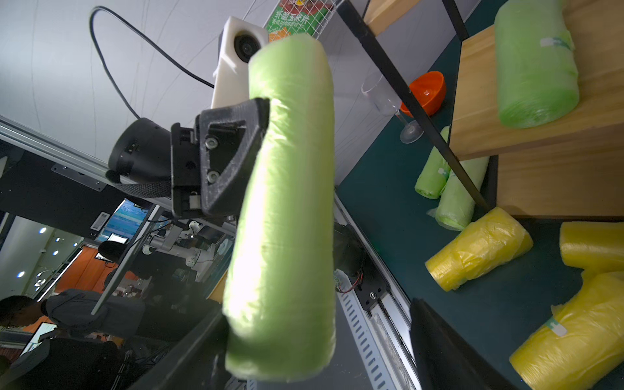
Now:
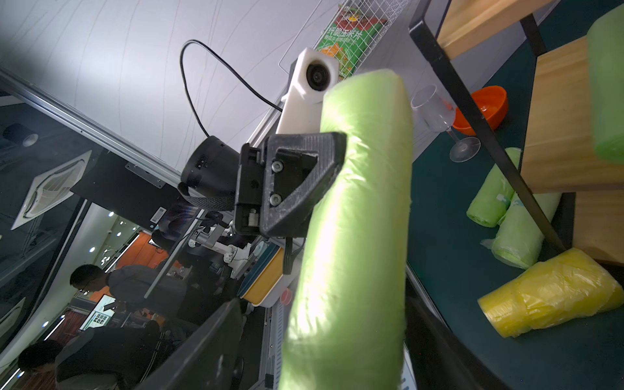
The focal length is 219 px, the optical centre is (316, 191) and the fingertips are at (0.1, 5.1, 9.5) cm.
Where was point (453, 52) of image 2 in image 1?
[376, 28]
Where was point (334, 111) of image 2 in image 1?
[257, 78]
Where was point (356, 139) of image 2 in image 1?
[276, 101]
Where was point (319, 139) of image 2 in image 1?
[245, 107]
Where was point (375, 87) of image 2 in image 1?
[293, 51]
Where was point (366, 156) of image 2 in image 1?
[286, 116]
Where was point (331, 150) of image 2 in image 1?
[255, 115]
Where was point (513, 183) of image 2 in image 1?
[445, 155]
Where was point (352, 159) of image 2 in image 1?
[274, 120]
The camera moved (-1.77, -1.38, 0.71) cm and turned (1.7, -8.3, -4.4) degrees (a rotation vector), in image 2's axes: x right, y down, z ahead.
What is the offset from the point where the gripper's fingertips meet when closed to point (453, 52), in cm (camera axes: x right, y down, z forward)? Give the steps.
In image 1: (376, 28)
Lens distortion: small
Corrected for the turn = (376, 28) rotated by (-1.7, 8.3, 4.4) degrees = (423, 36)
Parallax in x = 423 − 453 = -30 px
Pixels from centre = 423 − 316 = 107 px
Depth = (focal length × move right − pixels from centre × move ahead) ÷ parallax = (219 × (-1.77) − 107 × 0.71) ÷ (-30) = (-387.63 − 75.97) ÷ (-30) = -463.6 ÷ (-30) = 15.5 cm
Right of the camera ≈ 9.6 cm
Down from the camera ≈ -9.2 cm
From the fingertips = (right, down, depth) − fingertips = (9.6, -9.2, 15.5) − (0.1, 5.1, 9.5) = (9.5, -14.3, 6.0) cm
If I closed now, would that point be between the fingertips? no
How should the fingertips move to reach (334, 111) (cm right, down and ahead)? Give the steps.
In image 1: (257, 78)
Lens distortion: small
Corrected for the turn = (257, 78) rotated by (-1.7, 8.3, 4.4) degrees = (299, 86)
Parallax in x = 299 − 334 = -35 px
Pixels from centre = 299 − 316 = -17 px
Depth = (focal length × move right − pixels from centre × move ahead) ÷ parallax = (219 × (-1.77) − (-17) × 0.71) ÷ (-35) = (-387.63 − (-12.07)) ÷ (-35) = -375.56 ÷ (-35) = 10.7 cm
Right of the camera ≈ 0.9 cm
Down from the camera ≈ -3.6 cm
From the fingertips = (right, down, depth) − fingertips = (0.9, -3.6, 10.7) − (0.1, 5.1, 9.5) = (0.8, -8.7, 1.2) cm
If I closed now, would that point be between the fingertips? no
